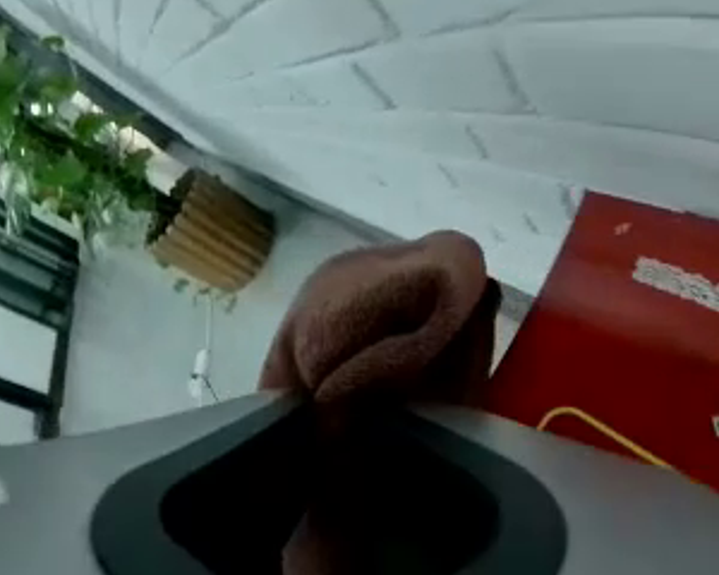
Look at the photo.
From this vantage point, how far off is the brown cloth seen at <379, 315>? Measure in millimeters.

102 millimeters.

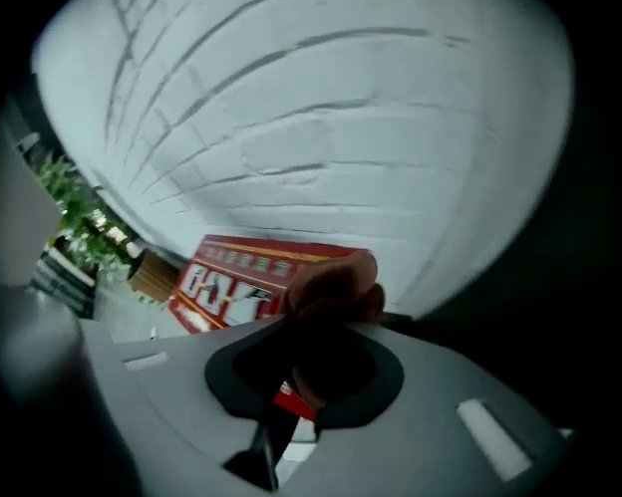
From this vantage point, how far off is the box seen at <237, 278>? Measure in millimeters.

207 millimeters.

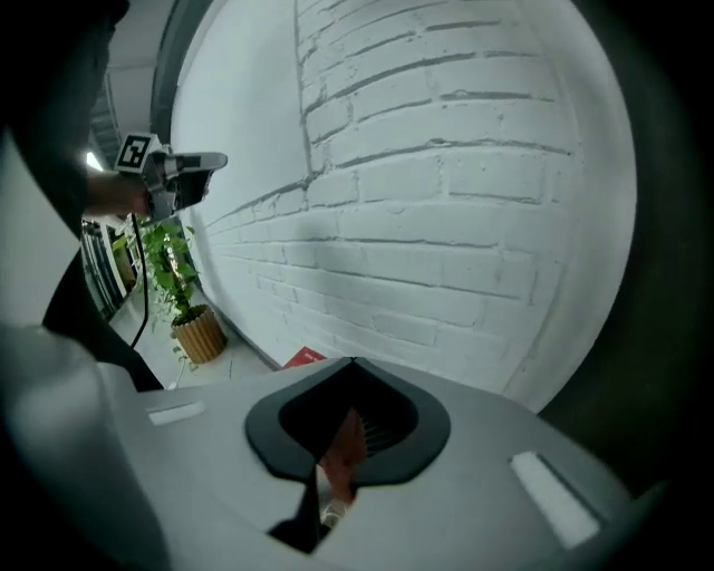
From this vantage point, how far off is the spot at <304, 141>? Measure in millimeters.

244 millimeters.

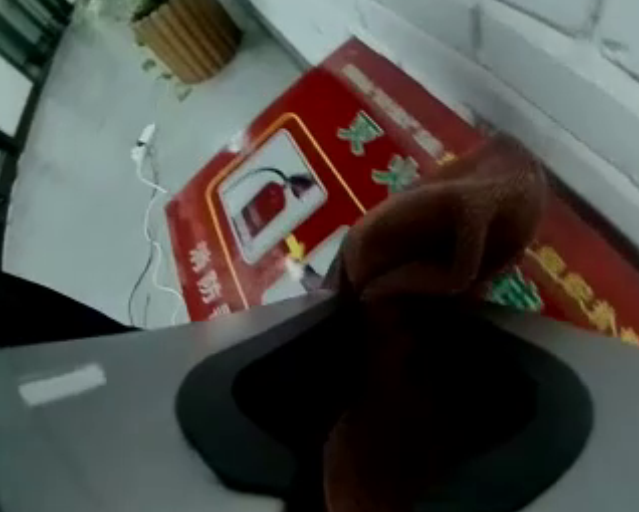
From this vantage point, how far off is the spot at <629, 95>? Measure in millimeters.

87 millimeters.

